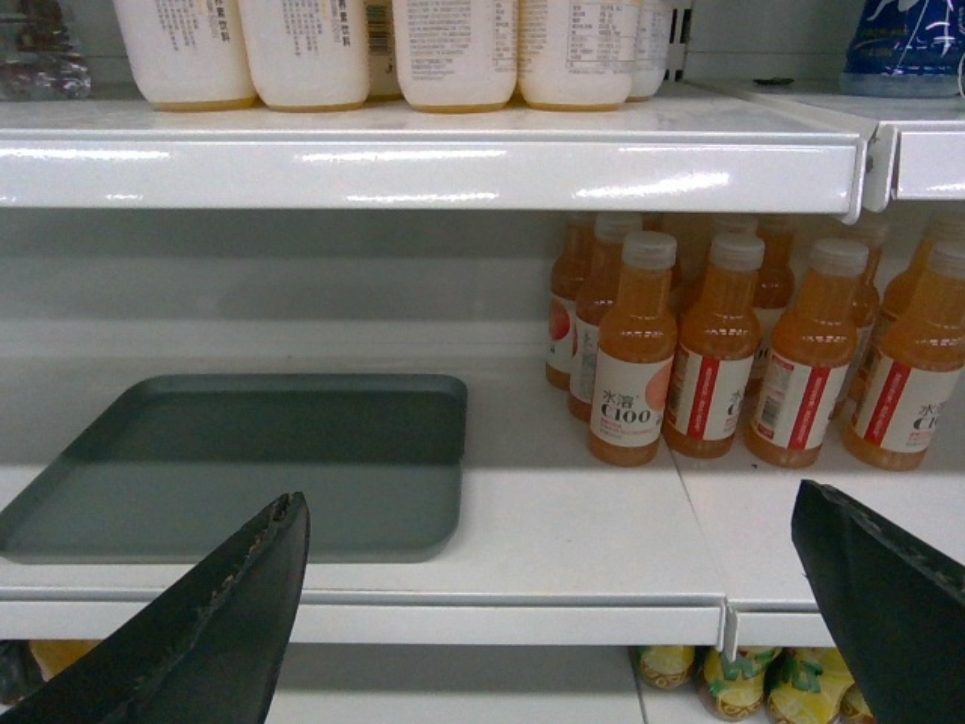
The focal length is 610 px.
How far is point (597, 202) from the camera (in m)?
0.275
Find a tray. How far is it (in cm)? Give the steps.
Pixel: (106, 504)
Edges: (47, 468), (460, 468)
Size in the image = 460 - 47 = 413 px
Real size ≈ 34.1 cm
Depth = focal length * real size / size in the image = 610 * 34.1 / 413 = 50.4 cm
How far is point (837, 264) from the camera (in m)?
0.460
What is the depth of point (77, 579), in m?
0.417
